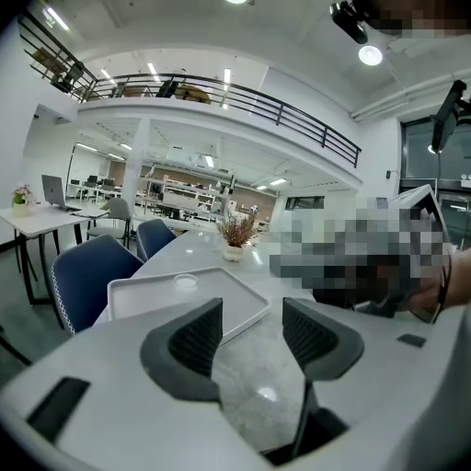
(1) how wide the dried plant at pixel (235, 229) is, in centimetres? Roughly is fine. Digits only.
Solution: 17
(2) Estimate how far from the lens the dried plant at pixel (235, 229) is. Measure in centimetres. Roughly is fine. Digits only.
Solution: 63
